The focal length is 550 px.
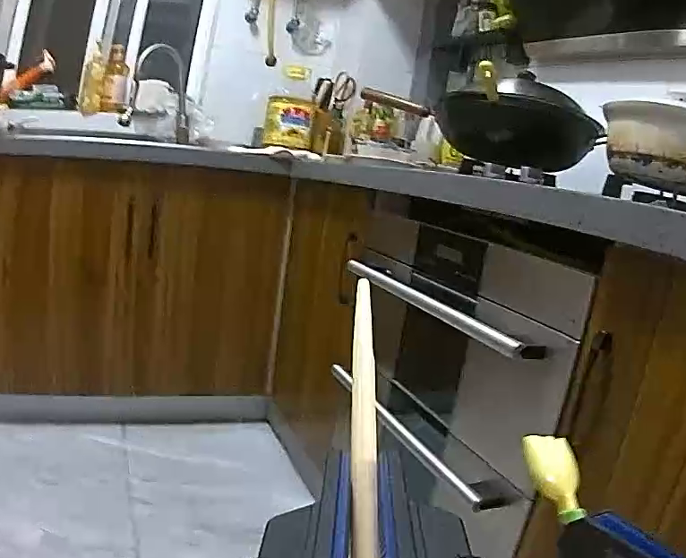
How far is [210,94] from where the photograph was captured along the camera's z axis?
188.8cm

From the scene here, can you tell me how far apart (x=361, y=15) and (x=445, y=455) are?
1.593 m

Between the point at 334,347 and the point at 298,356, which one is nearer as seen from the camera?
the point at 334,347

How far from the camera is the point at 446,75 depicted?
1746 millimetres

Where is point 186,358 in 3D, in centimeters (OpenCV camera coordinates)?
(-43.9, 21.8, 149.4)

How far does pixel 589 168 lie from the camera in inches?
46.66

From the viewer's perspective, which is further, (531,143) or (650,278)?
(531,143)

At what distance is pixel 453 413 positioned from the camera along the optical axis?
0.775 metres

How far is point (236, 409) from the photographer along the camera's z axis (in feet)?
5.192

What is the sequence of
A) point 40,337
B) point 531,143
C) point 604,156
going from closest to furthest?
point 531,143 → point 604,156 → point 40,337

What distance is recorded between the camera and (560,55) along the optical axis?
1.303m

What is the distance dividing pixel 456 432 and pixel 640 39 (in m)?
0.962

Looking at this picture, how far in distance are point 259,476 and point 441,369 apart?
29.13 inches

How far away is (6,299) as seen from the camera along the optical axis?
1.253 meters

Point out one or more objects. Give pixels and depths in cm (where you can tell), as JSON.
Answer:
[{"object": "long pale wooden utensil handle", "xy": [363, 464]}, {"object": "white pot", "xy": [675, 141], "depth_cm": 67.1}, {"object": "wok", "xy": [518, 124], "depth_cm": 99.3}]

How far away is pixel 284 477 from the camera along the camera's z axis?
1360 mm

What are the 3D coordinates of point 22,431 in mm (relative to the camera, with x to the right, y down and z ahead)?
(-898, 401, 1308)

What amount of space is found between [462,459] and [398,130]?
128.8 cm
